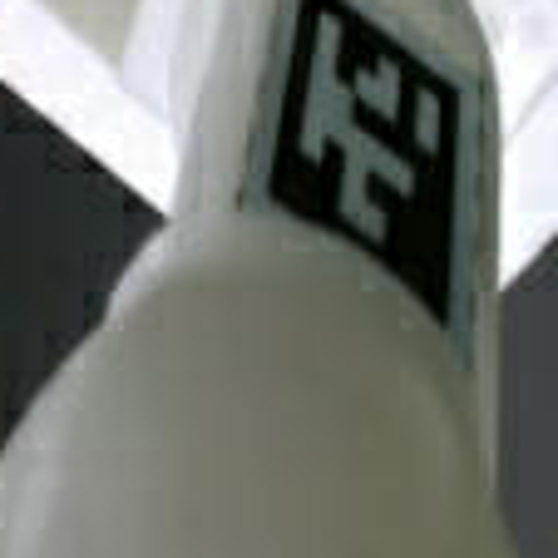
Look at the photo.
From this vantage point, how far off is the point at [535, 540]? Tell me briefly.
301 mm, roughly.
need distance the point at [343, 22] to the point at [76, 155]
Tell me briefly.
Around 158 mm.
nearer the camera? the point at [511, 333] or the point at [343, 22]
Tell me briefly.
That's the point at [343, 22].
Need the farther of the point at [446, 2] and the point at [76, 155] from the camera. Tell me briefly.
Probably the point at [76, 155].
Along the viewing direction, how far away is the point at [22, 318]? Tell me briefly.
282 mm.
What distance is the point at [27, 269] from the camera at? Tell me briefly.
I'd say 267 mm.
I'm wondering how far the point at [511, 333] is from the point at [446, 2]. Tell me briefly.
Estimated: 155 mm.
Distance between the point at [22, 318] and the point at [27, 269] please
Tell me briefly.
Around 19 mm.
